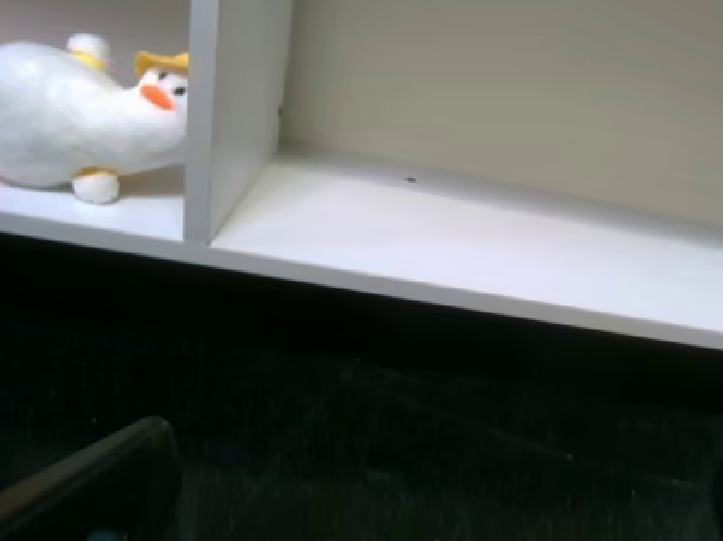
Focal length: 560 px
In the direction the gripper is pointing, how far off is the white duck at (62, 129)?
A) 10.4 cm
B) 20.3 cm
Answer:
B
Does the white duck at (62, 129) sit on the left-hand side of the gripper in this picture?
A) No
B) Yes
Answer:
B
